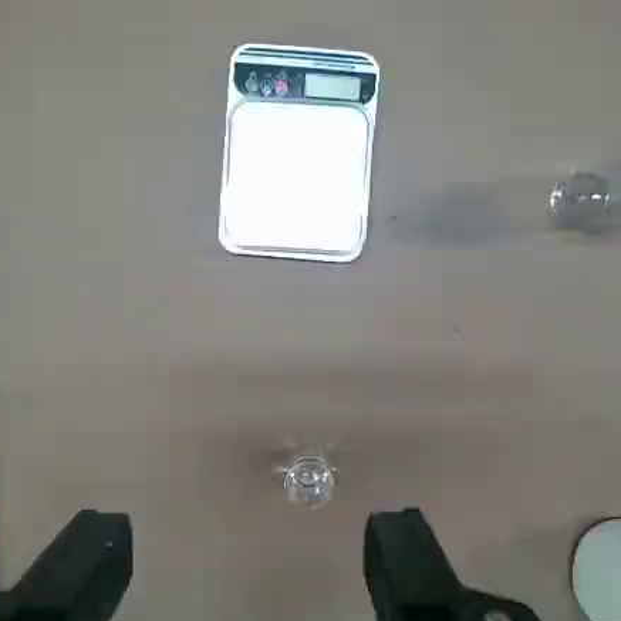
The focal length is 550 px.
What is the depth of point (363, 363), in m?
0.600
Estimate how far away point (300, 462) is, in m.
0.615
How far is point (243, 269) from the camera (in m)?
0.586
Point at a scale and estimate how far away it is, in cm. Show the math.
Location: (303, 103)
Endpoints: (288, 258), (306, 48)
Size in pixels = √((306 - 288)² + (258 - 48)²) = 211 px
Physical size ≈ 20.5 cm
Depth = focal length · physical size / size in pixels = 550 · 20.5 / 211 = 53.4 cm
